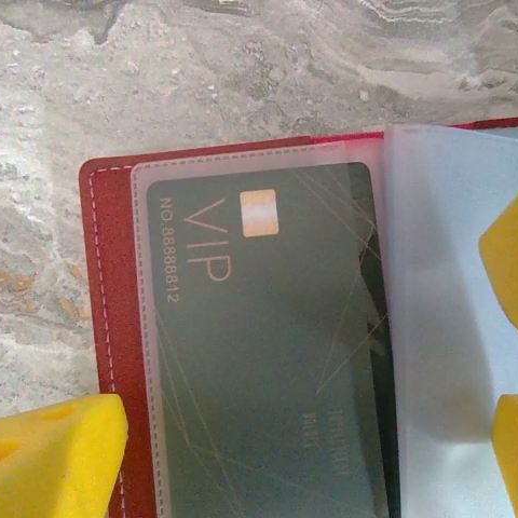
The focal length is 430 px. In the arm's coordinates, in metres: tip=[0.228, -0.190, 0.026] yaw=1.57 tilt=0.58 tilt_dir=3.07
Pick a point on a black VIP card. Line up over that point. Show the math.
Black VIP card: pixel (272, 326)
Spot straight below the gripper: (308, 413)
Error right in the image ~ -0.008 m
Error up in the image ~ 0.020 m
Image right, in the arm's axes = (cos(yaw), sin(yaw)) = (cos(1.57), sin(1.57)) = (0.001, 1.000)
Image up, in the arm's axes = (-sin(yaw), cos(yaw)) = (-1.000, 0.001)
Move = error right * image right + error up * image up = -0.008 * (0.001, 1.000) + 0.020 * (-1.000, 0.001) = (-0.020, -0.008) m
Target = tip + move = (0.228, -0.190) + (-0.020, -0.008) = (0.208, -0.198) m
Distance to move = sqrt((-0.020)**2 + (-0.008)**2) = 0.022 m
Already lined up (within 0.02 m)? 0.022 >= 0.02, so no
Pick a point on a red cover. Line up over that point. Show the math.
Red cover: pixel (105, 177)
Spot straight below the gripper: (308, 413)
Error right in the image ~ -0.052 m
Error up in the image ~ 0.058 m
Image right, in the arm's axes = (cos(yaw), sin(yaw)) = (cos(1.57), sin(1.57)) = (0.001, 1.000)
Image up, in the arm's axes = (-sin(yaw), cos(yaw)) = (-1.000, 0.001)
Move = error right * image right + error up * image up = -0.052 * (0.001, 1.000) + 0.058 * (-1.000, 0.001) = (-0.058, -0.052) m
Target = tip + move = (0.228, -0.190) + (-0.058, -0.052) = (0.170, -0.242) m
Distance to move = sqrt((-0.058)**2 + (-0.052)**2) = 0.078 m
Already lined up (within 0.02 m)? 0.078 >= 0.02, so no
